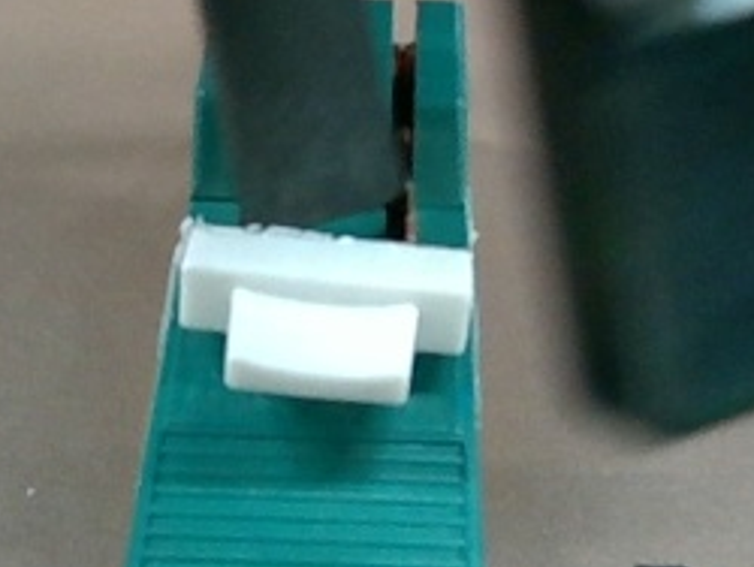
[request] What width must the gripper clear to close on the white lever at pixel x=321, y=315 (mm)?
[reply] 11 millimeters
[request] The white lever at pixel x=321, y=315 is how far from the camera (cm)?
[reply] 14.4 centimeters
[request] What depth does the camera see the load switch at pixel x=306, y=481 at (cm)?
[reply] 14.3 centimeters
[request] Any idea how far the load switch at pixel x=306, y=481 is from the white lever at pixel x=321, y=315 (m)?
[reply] 0.020 meters
